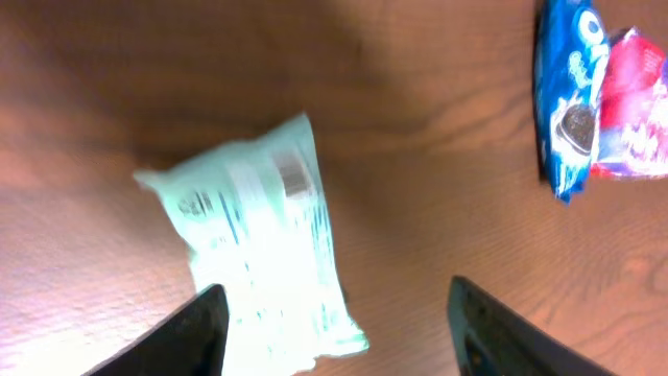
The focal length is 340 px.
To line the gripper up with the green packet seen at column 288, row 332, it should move 0.025 metres left and 0.085 metres down.
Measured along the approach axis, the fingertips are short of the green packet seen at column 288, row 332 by 0.069 metres.
